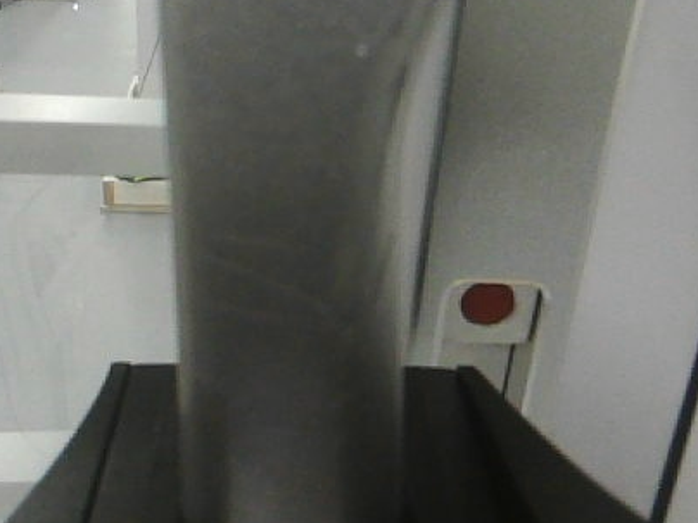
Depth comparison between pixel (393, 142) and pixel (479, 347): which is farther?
That's pixel (479, 347).
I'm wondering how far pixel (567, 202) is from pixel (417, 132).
That's roughly 4.2cm.
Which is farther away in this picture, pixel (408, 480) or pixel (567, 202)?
Pixel (567, 202) lies farther out.
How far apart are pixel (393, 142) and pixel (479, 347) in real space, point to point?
17.0cm or so.
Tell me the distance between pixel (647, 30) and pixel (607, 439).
Close to 11.9cm.
